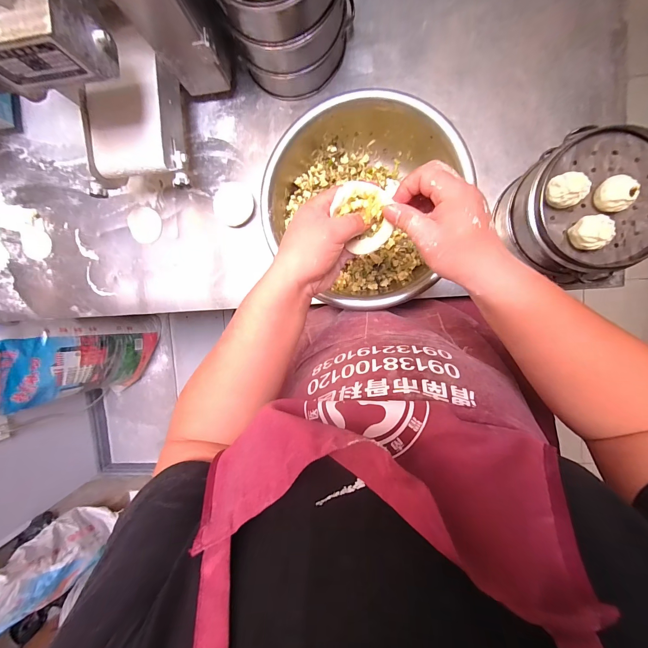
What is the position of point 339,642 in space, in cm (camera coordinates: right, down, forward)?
(0.7, 14.9, 13.9)

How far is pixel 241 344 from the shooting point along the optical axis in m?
0.302

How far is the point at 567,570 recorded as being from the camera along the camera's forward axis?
5.85 inches

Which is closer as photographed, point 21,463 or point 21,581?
point 21,581

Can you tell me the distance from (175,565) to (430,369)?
0.866 ft

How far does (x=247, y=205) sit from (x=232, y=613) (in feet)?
1.893

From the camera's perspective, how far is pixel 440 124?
438mm

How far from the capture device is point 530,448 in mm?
220

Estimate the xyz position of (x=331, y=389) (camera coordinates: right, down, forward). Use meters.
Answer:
(0.009, 0.073, 0.333)

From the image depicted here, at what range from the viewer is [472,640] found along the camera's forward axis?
13.6 cm

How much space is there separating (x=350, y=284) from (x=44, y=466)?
1583 mm

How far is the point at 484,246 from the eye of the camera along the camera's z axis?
254mm

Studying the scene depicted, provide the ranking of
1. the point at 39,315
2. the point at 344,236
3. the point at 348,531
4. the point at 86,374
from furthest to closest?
the point at 86,374 > the point at 39,315 > the point at 344,236 > the point at 348,531

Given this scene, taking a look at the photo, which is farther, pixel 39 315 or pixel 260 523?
pixel 39 315

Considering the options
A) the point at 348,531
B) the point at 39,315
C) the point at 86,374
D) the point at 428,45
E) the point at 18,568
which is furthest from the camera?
the point at 86,374

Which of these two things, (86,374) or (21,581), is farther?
(86,374)

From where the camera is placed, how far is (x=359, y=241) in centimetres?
33.3

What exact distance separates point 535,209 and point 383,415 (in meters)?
0.389

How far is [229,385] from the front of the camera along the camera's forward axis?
1.009 feet

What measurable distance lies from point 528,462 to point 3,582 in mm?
1295

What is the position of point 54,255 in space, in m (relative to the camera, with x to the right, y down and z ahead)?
(-0.580, -0.147, 0.642)

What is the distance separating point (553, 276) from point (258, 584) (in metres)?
0.564

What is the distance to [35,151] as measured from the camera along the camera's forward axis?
63.0cm
